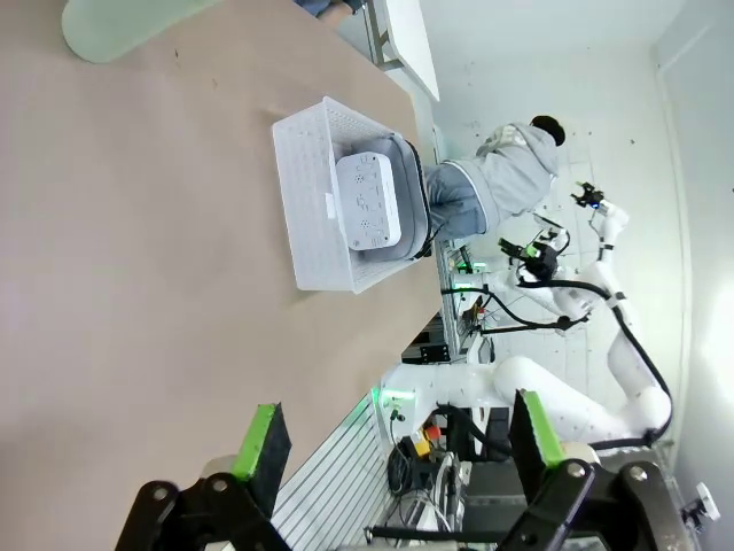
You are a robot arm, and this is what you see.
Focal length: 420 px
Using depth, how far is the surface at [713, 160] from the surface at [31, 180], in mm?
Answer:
3390 millimetres
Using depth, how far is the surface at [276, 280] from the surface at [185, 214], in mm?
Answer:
140 millimetres
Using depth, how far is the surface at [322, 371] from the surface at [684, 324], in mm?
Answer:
3725 millimetres
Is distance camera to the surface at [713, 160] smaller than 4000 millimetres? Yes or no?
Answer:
yes
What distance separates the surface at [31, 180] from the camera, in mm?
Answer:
189 millimetres
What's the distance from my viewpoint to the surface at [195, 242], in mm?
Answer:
328 millimetres
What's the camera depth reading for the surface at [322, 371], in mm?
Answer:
506 millimetres
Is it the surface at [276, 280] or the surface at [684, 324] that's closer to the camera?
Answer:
the surface at [276, 280]
